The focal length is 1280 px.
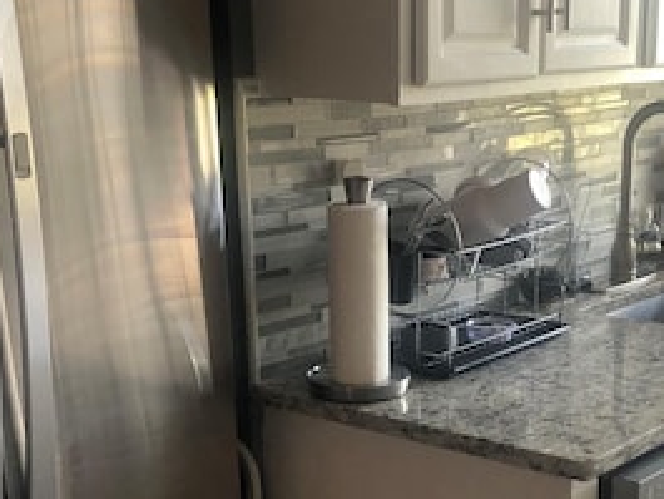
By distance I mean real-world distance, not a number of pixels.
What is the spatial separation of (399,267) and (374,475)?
0.45 m

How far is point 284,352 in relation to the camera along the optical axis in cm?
226

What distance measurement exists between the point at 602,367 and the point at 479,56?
61cm

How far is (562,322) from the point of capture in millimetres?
2542

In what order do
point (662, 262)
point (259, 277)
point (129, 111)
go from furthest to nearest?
point (662, 262), point (259, 277), point (129, 111)

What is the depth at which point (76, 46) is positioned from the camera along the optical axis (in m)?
1.74

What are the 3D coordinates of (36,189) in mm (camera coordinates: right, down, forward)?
(-374, -74, 1681)

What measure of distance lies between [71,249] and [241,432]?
0.56 m

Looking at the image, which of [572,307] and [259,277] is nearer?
[259,277]

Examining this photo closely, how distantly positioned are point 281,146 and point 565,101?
898 millimetres

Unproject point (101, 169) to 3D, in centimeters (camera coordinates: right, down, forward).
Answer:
(-31, -11, 179)

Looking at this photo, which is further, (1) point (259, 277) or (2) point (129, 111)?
(1) point (259, 277)

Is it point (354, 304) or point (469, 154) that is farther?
point (469, 154)

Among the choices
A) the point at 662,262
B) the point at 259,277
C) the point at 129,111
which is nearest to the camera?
the point at 129,111

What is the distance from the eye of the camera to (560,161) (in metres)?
2.86

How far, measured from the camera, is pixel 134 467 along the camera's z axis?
188 centimetres

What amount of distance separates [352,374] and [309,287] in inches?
11.0

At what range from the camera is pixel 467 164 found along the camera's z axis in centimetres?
260

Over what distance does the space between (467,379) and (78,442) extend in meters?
0.70

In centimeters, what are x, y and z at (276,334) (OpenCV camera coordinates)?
(-9, 15, 224)

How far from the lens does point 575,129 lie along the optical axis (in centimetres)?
290

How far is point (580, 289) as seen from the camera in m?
2.85

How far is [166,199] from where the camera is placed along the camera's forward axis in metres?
1.89
